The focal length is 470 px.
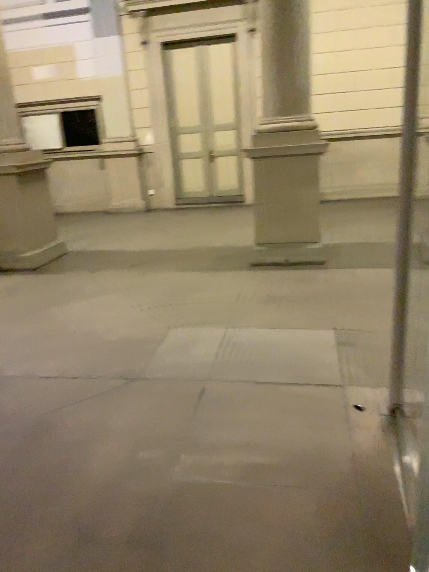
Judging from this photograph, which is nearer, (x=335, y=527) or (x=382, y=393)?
(x=335, y=527)

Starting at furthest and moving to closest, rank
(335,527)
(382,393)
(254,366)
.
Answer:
(254,366) > (382,393) > (335,527)

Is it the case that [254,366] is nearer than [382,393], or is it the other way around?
[382,393]

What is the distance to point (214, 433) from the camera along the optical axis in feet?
8.25

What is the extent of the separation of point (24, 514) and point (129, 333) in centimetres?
194

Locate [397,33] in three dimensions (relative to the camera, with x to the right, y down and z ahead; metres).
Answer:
(1.09, -1.45, 2.79)

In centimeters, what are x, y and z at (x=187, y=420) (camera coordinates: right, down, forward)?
(-14, 79, 265)

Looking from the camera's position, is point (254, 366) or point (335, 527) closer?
point (335, 527)

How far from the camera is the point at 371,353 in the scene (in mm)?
3262

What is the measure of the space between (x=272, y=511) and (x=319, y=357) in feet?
4.69

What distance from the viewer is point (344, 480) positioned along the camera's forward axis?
2100mm

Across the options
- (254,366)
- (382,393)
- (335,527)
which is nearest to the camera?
(335,527)

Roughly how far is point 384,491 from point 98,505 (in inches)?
48.6

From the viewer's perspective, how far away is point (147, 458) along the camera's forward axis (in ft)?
7.73

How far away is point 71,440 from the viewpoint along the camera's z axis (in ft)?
8.34

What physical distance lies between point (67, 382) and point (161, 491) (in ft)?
4.30

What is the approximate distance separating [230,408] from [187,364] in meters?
0.66

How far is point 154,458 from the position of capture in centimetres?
235

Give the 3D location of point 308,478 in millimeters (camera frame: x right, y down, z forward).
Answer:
(428, 895, 2137)

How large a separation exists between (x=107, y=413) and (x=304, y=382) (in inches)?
47.5

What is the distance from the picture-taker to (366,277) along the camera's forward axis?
183 inches

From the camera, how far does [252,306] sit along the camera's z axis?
428cm

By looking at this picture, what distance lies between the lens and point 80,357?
11.6 feet
